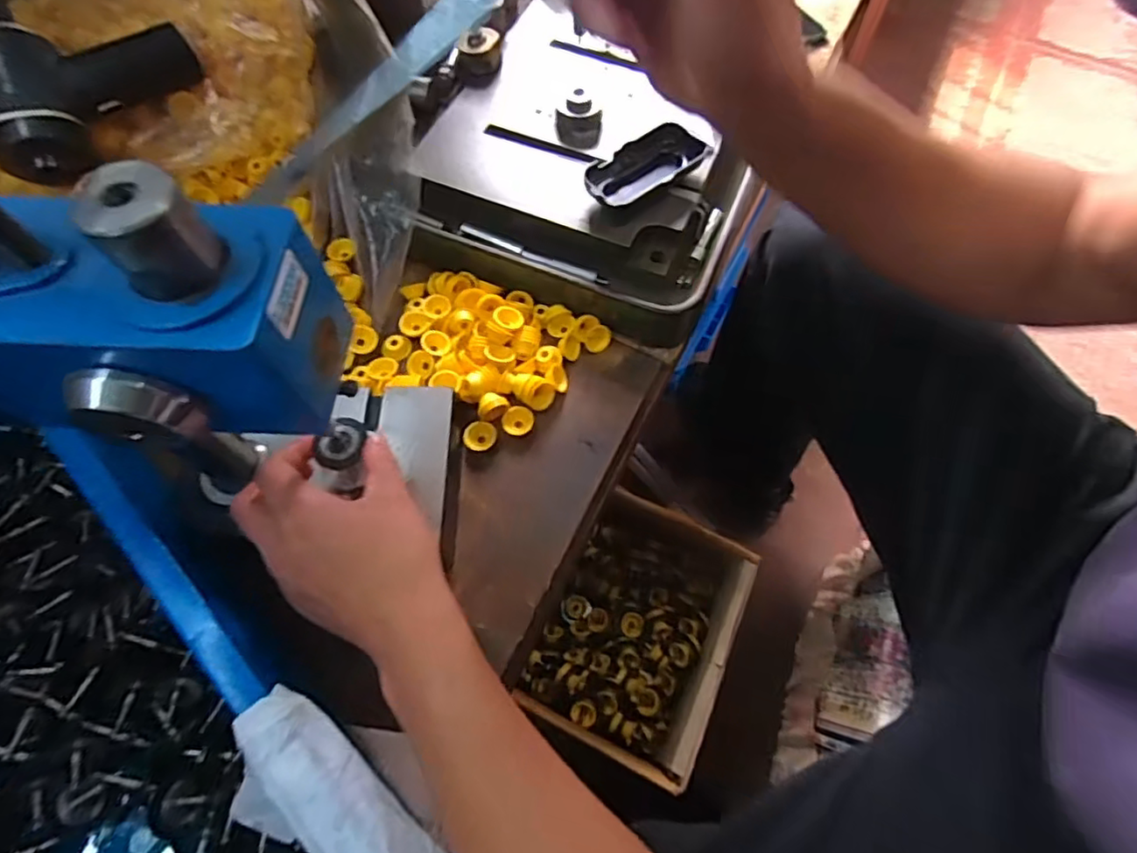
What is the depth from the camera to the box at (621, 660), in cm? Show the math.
Edge pixels: (709, 530), (596, 751)
Real size across the view ~ 26.7 cm
Size in pixels = sqrt((709 - 596)**2 + (751 - 530)**2) = 248 px
Focal length ~ 600 px
Depth = focal length * real size / size in pixels = 600 * 26.7 / 248 = 64.6 cm
